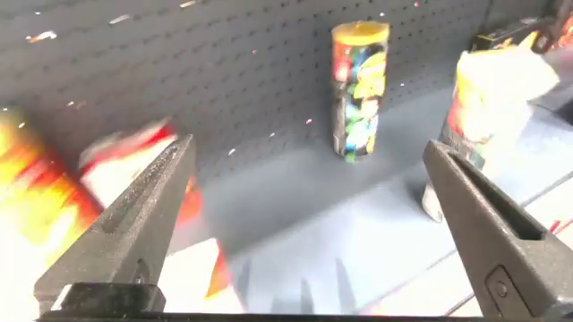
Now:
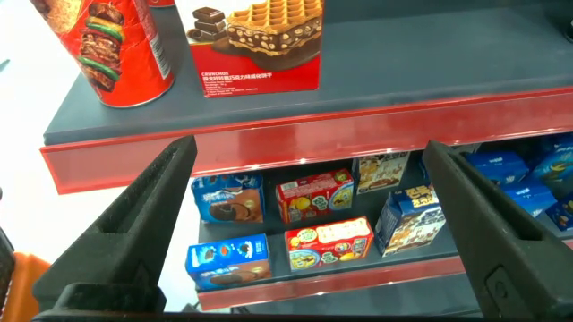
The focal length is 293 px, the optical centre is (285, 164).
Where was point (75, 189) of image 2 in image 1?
out of view
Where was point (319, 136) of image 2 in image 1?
out of view
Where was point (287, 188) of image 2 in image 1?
out of view
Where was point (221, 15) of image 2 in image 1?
out of view
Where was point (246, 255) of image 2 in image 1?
out of view
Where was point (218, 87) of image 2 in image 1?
out of view
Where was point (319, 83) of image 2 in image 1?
out of view
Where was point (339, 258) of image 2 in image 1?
out of view
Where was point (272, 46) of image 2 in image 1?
out of view
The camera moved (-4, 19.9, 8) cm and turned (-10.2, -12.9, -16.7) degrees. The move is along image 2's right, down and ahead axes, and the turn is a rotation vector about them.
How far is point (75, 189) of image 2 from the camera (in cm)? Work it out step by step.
Same point in image 1: out of view, so can't triangulate
Depth by eye ≈ 23.4 cm
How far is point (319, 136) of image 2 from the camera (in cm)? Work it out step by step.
Same point in image 1: out of view, so can't triangulate
Depth by eye ≈ 23.4 cm
